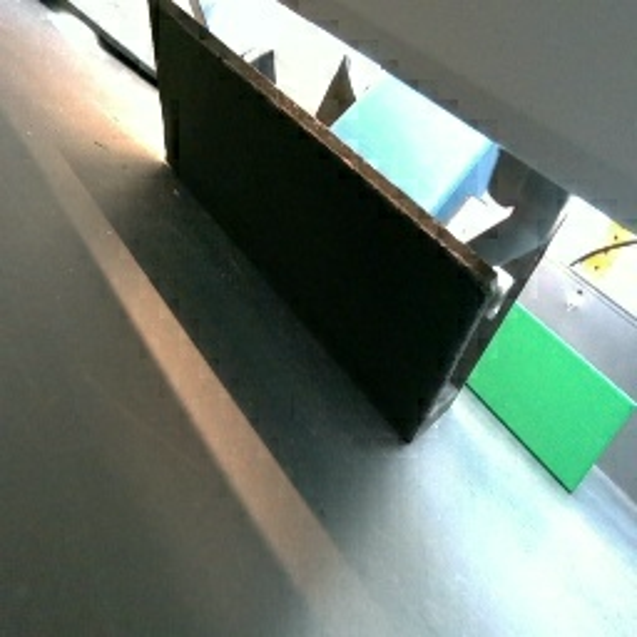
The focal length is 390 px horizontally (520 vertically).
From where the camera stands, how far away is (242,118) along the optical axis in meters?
0.108

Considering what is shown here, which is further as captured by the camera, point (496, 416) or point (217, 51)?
point (496, 416)

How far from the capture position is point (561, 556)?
0.394ft

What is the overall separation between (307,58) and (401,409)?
551mm

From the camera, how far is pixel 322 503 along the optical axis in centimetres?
6.0

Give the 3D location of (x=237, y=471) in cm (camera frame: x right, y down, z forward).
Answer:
(-1.0, 1.6, 5.3)

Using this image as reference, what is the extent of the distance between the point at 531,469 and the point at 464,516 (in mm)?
124

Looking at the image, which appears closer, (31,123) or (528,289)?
(31,123)

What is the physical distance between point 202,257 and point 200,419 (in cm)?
5.5

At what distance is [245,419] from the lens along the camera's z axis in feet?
0.207

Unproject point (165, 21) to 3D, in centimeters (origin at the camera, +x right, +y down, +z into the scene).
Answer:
(-4.5, -6.9, 11.9)

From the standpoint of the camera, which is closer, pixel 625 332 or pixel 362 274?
pixel 362 274

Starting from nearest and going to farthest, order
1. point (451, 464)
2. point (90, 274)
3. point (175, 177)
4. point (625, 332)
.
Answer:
point (90, 274) < point (451, 464) < point (175, 177) < point (625, 332)

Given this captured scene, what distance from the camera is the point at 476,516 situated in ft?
0.321

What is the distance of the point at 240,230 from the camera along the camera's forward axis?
5.01 inches

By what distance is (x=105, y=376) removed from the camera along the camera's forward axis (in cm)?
5.0

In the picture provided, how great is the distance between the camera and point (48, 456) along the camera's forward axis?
0.037 metres

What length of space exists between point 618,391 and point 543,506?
0.095m

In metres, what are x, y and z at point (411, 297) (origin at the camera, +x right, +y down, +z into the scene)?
(0.022, -0.003, 0.086)

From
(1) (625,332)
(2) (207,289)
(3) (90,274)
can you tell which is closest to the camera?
(3) (90,274)

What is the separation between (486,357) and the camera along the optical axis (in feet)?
0.806

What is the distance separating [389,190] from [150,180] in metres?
0.079

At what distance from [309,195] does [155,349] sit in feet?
0.172
